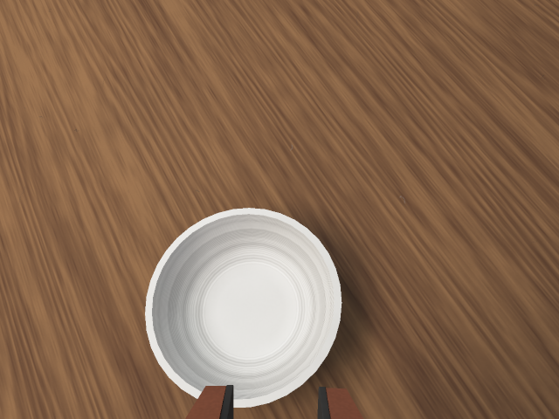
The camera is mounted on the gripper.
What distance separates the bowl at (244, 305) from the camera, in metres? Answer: Depth: 0.213 m.
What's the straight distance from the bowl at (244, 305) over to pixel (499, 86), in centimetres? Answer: About 17.7 cm apart.
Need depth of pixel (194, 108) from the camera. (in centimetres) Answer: Its depth is about 26.5 cm.
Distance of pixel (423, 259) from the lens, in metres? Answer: It's about 0.215 m away.
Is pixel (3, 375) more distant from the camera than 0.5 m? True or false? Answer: false
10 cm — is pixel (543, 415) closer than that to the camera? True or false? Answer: false
